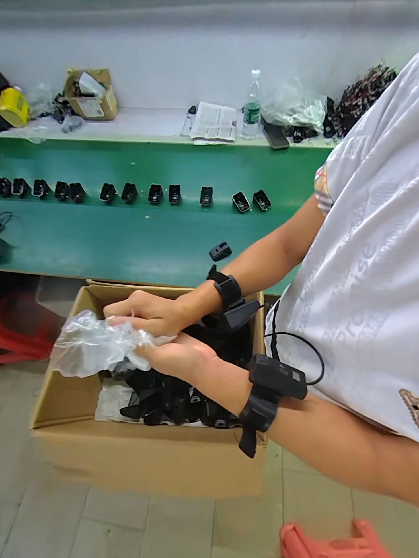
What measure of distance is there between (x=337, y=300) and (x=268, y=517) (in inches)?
51.05

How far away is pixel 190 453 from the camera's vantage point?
461 millimetres

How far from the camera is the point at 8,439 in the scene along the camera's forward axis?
121.7 cm

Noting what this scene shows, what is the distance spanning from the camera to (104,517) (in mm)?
1018

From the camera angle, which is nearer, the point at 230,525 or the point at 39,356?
the point at 230,525

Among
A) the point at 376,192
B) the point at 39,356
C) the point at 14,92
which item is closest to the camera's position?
the point at 376,192

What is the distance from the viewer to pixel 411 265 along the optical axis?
0.18 metres

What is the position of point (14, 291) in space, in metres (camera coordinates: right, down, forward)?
(-1.042, 0.068, 1.182)

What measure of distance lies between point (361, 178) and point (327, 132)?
1.00 m

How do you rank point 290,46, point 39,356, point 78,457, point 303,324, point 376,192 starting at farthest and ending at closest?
point 39,356 > point 290,46 > point 78,457 > point 303,324 > point 376,192

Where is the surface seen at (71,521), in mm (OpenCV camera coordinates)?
(-690, 1214, 1109)

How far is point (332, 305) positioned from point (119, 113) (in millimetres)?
1297

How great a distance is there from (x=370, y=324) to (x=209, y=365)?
0.19 m

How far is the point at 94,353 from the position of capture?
24.4 cm

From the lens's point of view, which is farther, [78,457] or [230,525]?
[230,525]

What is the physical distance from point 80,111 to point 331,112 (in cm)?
119.9

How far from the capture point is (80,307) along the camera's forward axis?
25.47 inches

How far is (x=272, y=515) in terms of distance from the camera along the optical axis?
3.327 ft

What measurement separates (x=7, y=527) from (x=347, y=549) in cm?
146.8

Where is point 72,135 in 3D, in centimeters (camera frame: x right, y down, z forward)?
(-64.4, -67.2, 103.9)

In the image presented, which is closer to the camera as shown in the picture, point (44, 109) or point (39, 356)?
point (44, 109)

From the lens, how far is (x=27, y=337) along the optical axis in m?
1.21

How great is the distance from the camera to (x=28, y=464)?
1.20 m
